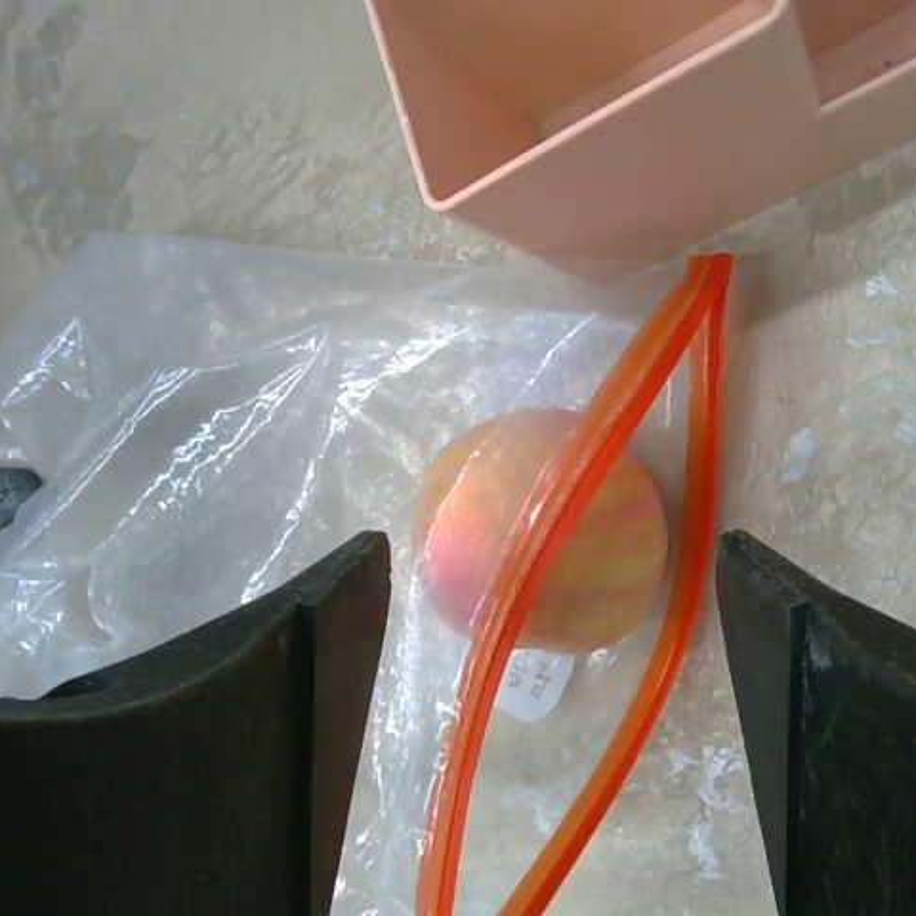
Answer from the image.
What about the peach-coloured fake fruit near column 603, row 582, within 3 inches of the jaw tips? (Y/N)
Y.

